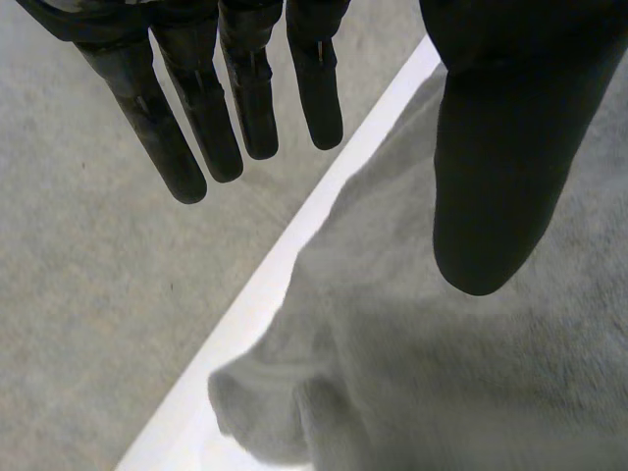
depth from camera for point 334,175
Approx. 27.9 inches.
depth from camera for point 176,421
Approx. 20.0 inches.
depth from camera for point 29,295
Approx. 21.4 inches.
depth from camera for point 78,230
Approx. 22.5 inches.
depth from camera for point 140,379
Approx. 23.7 inches.
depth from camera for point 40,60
Approx. 22.0 inches.
